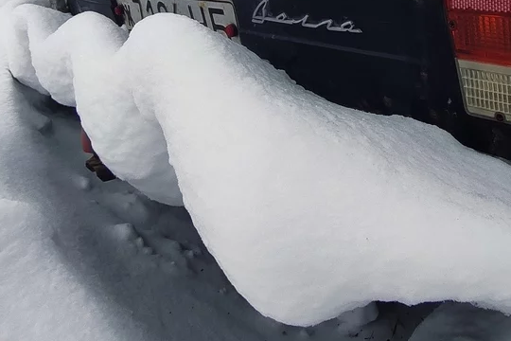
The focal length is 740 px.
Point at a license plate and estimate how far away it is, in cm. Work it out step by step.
Pixel: (177, 6)
Edges: (115, 1), (236, 14)
Apparent size = √((236 - 115)² + (14 - 1)²) = 122 px
Physical size ≈ 41.1 cm
Distance = focal length × physical size / apparent size = 740 × 41.1 / 122 = 249.3 cm
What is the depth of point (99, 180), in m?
2.766
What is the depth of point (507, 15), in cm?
164.6
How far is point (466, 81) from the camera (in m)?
1.774
